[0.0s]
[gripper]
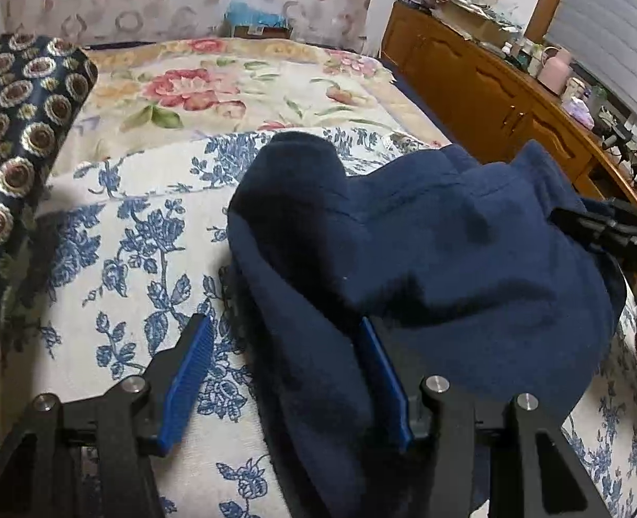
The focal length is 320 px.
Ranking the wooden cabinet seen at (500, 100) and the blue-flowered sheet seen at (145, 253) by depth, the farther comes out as the wooden cabinet.
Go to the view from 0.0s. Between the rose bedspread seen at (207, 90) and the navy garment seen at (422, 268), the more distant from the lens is the rose bedspread.
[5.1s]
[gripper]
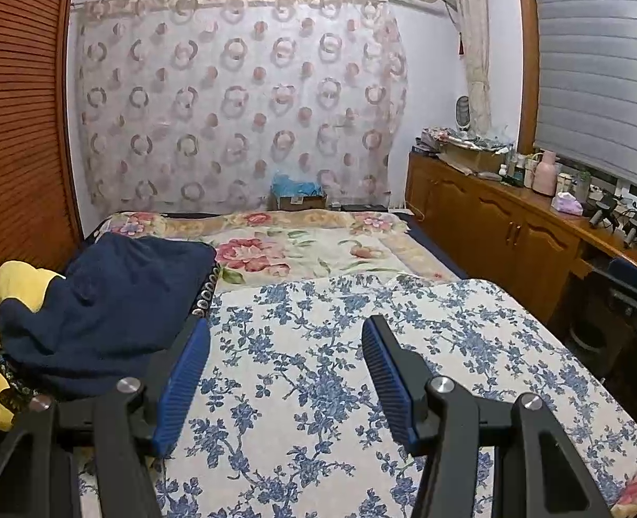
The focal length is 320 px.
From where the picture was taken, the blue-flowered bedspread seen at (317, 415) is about 11.9 in away.
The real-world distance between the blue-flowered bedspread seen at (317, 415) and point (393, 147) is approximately 87.7 in.
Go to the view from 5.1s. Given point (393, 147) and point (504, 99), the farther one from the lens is point (393, 147).
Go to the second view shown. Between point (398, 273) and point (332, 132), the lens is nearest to point (398, 273).
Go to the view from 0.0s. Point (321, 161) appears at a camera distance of 4.3 in.
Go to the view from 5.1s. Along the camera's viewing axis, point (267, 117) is 75.8 in out.
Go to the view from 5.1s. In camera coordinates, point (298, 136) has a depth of 80.1 in.
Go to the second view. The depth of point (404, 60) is 75.5 in.
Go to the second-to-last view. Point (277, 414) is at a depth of 4.5 in.
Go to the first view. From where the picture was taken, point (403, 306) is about 4.7 in away.
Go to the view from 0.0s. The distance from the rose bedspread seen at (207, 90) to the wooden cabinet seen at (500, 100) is 47.7 in.
